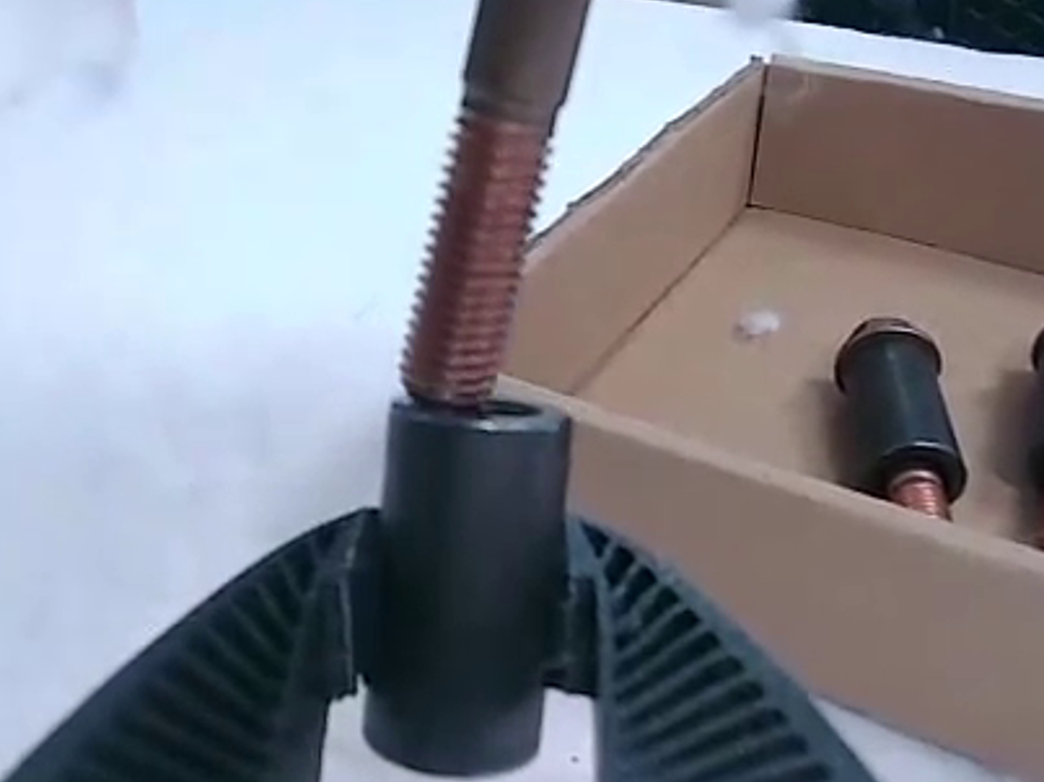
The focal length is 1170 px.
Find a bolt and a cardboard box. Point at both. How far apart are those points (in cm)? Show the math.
Bolt: pixel (887, 363), depth ≈ 22.6 cm
Cardboard box: pixel (819, 195), depth ≈ 29.8 cm
Gap in the image plane ≈ 4.4 cm
Depth gap = 29.8 - 22.6 = 7.2 cm
Straight-line distance = sqrt(gap in the image plane^2 + depth gap^2) = sqrt(4.4^2 + 7.2^2) = 8.4 cm
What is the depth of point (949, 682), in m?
0.170
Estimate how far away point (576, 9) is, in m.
0.111
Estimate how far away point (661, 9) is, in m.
0.483
